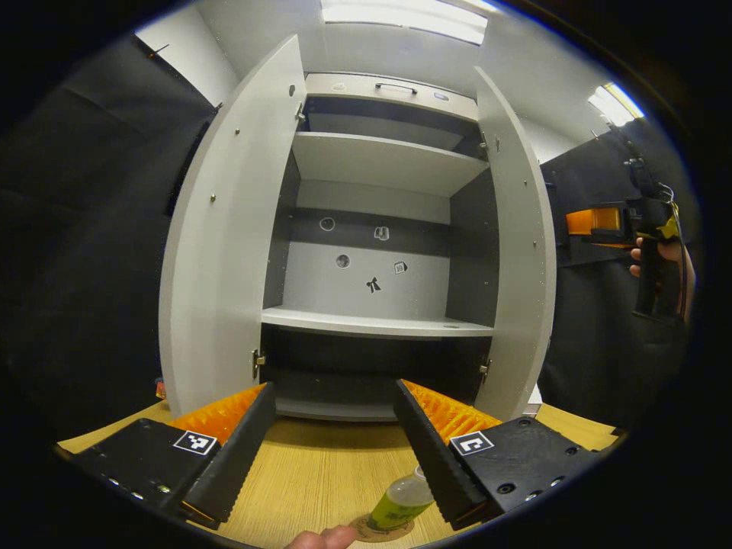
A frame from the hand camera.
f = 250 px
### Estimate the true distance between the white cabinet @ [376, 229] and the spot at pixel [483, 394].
Approximately 53.7 cm.

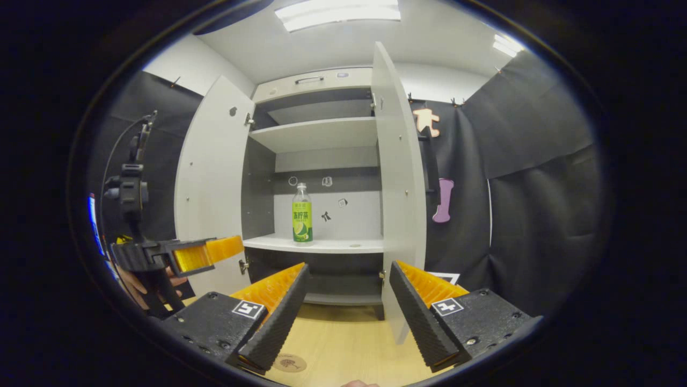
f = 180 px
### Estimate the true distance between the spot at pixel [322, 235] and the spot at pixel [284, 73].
Approximately 83.8 cm.

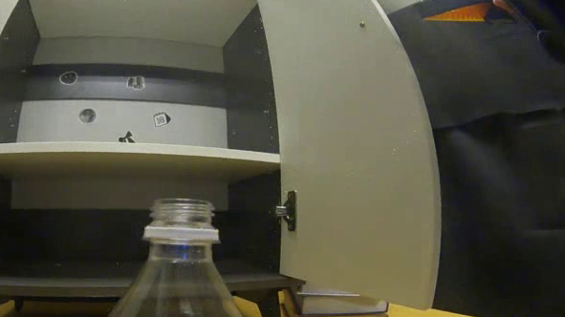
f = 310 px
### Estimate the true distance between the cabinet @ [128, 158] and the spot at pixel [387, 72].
Approximately 33.7 cm.

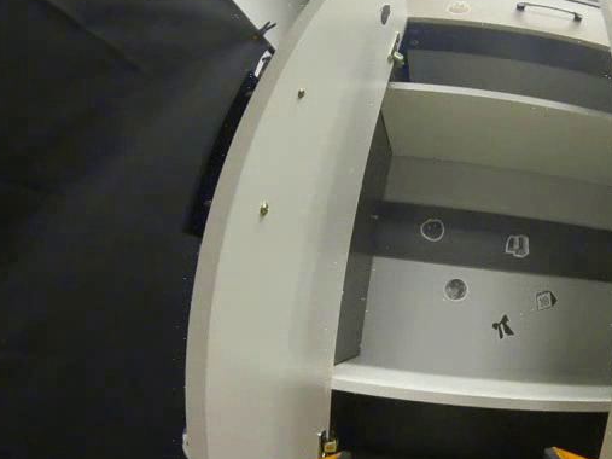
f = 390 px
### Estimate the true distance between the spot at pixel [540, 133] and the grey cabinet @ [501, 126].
Approximately 6.1 cm.

